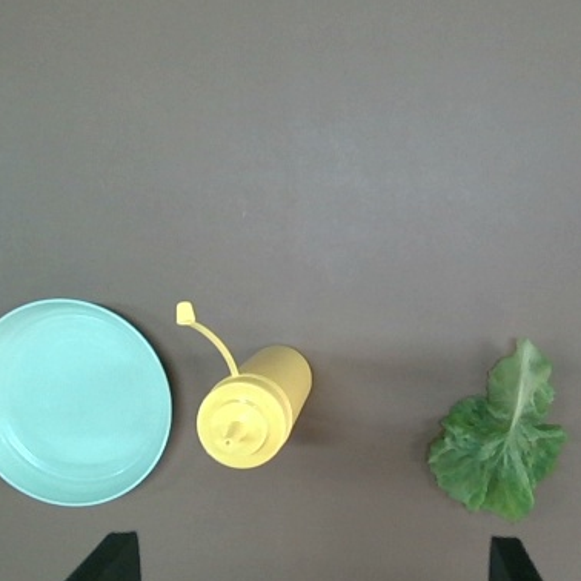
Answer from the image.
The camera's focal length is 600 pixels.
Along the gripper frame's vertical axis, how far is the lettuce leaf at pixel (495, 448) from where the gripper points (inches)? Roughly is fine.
down 4
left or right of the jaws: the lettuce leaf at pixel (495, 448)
right
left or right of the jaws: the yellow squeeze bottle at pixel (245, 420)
left
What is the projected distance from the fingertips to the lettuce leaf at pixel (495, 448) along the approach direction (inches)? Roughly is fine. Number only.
15
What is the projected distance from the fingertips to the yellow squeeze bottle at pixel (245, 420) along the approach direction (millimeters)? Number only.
229
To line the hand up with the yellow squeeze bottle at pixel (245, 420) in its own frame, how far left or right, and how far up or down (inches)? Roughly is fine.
left 2, then down 1
